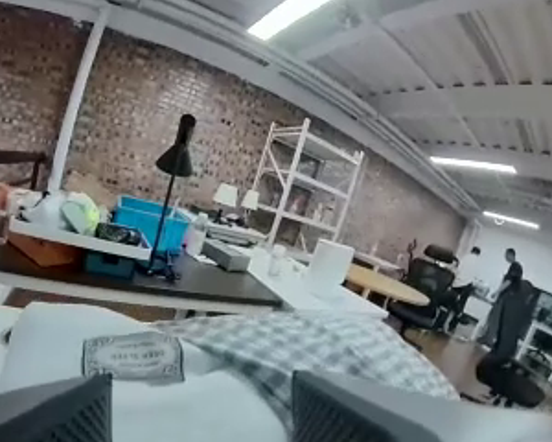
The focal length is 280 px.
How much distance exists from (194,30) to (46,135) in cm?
187.7

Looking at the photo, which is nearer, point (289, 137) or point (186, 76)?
point (186, 76)

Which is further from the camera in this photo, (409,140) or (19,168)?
(409,140)

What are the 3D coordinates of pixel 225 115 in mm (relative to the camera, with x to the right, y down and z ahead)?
(-524, -1189, 2998)

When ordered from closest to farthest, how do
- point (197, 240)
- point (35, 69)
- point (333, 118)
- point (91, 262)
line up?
point (91, 262)
point (197, 240)
point (35, 69)
point (333, 118)

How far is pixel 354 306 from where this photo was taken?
3.987ft

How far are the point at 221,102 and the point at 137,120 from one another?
959 mm

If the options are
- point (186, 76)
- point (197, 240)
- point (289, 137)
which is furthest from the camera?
point (289, 137)

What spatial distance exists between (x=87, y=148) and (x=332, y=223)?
3.05 metres

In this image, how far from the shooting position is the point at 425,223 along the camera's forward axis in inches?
220.90

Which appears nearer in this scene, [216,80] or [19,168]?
[19,168]

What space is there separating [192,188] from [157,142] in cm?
62.3

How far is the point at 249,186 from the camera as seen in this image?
130.82 inches

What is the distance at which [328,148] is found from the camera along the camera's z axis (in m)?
3.06

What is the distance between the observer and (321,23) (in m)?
2.45

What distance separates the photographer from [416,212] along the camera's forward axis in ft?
17.50

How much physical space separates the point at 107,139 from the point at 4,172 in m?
1.08

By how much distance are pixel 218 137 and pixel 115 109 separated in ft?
3.73

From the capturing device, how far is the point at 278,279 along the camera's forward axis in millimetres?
1223

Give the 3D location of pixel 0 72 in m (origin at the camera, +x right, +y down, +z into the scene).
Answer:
(-2.438, -1.501, 1.630)

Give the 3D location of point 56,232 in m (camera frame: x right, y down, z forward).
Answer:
(-0.522, 0.023, 0.532)

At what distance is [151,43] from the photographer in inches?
94.94

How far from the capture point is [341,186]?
409.6 cm
